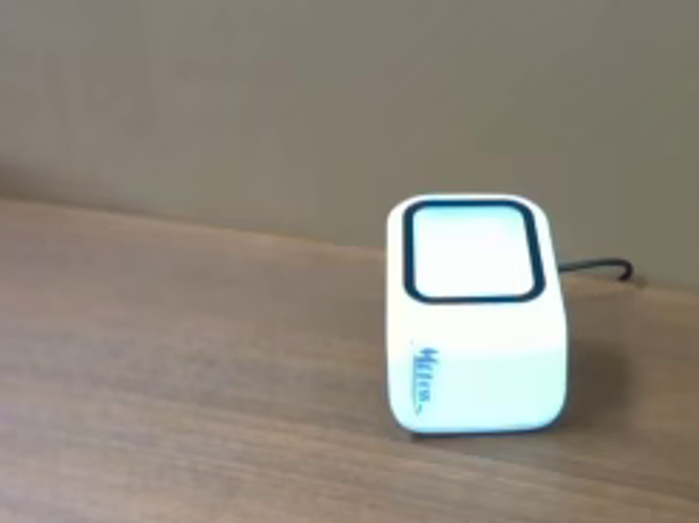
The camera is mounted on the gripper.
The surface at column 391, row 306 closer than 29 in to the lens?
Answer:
yes
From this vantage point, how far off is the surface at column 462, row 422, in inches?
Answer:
17.9
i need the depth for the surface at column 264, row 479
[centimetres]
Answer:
44.0
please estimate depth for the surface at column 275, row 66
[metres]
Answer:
0.678
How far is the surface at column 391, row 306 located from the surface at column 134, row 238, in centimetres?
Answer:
32.6
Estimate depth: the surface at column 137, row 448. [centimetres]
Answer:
47.2
